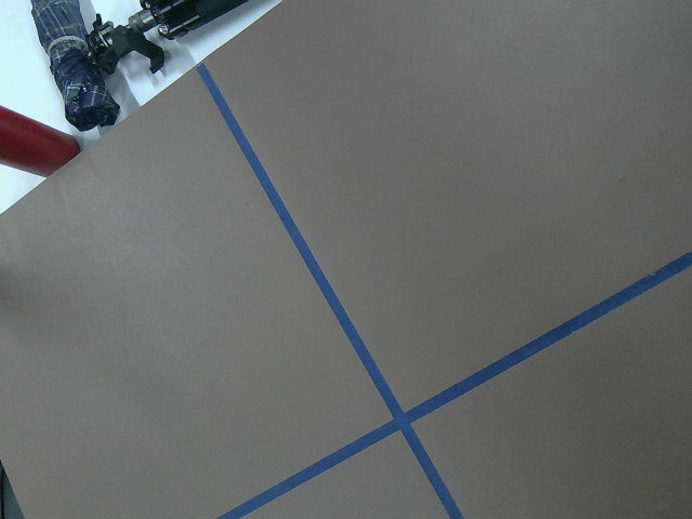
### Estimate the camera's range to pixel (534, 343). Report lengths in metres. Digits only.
0.415

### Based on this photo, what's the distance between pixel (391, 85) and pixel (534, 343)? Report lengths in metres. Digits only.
0.260

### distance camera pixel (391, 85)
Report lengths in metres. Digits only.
0.462

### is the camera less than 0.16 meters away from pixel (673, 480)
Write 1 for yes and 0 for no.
0

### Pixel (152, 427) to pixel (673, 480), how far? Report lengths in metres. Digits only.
0.454

